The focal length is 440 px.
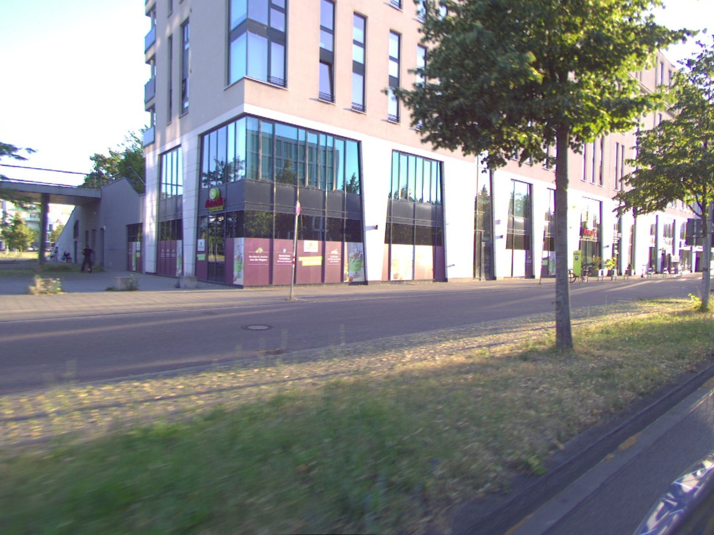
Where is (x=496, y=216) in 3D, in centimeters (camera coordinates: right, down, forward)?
(922, -328, 3000)

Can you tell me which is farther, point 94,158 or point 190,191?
point 94,158

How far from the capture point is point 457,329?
1001cm

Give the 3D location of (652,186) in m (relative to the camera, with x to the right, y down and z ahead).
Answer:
(8.39, -2.23, 13.09)

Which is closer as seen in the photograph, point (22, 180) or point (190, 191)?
point (190, 191)

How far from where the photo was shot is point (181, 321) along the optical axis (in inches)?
389

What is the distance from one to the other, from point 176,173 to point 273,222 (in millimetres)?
8142

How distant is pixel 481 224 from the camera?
102ft

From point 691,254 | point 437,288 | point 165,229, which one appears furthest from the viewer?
point 691,254

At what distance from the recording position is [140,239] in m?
27.7

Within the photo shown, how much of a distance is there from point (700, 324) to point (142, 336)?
1122 centimetres

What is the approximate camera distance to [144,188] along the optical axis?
2757cm

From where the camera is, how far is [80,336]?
788 cm

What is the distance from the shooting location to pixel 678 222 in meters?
60.4

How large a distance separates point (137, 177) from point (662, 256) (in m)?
57.9

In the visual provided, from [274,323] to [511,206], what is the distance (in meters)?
24.9

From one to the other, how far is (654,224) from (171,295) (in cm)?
5575

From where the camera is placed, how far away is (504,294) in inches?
766

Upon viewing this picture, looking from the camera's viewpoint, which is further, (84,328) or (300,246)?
(300,246)

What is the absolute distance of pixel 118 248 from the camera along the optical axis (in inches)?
1220

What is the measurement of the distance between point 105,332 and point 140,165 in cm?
2336

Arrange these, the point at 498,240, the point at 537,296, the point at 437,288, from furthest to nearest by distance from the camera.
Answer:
the point at 498,240 → the point at 437,288 → the point at 537,296

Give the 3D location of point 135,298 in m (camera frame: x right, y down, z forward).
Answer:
(-6.73, 0.92, 13.14)
